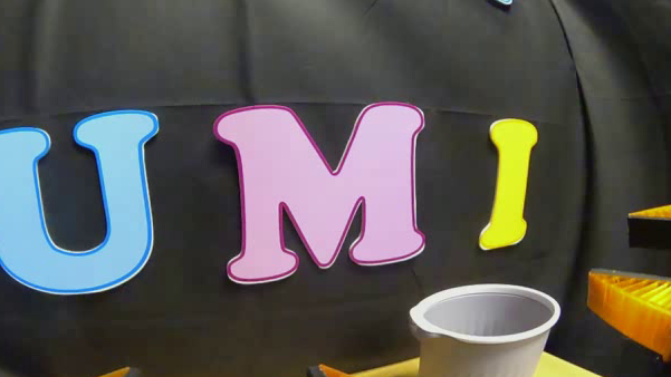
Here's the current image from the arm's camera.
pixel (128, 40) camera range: 16 inches
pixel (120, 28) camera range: 16 inches
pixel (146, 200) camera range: 17 inches
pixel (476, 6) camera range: 26 inches
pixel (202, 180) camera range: 18 inches
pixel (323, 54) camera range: 20 inches
